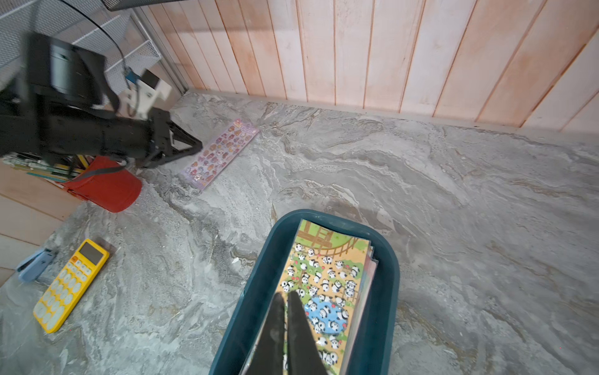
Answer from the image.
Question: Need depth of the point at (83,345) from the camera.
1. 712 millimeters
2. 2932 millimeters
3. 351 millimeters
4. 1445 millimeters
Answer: 3

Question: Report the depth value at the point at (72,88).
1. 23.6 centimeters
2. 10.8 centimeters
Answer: 1

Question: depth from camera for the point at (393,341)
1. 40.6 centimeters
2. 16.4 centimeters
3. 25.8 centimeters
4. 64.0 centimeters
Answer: 3

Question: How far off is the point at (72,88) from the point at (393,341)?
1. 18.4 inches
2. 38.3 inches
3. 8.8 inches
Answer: 1

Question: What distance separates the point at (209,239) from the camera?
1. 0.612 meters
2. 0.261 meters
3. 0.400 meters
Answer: 3

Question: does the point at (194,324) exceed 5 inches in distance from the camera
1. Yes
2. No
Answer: 1

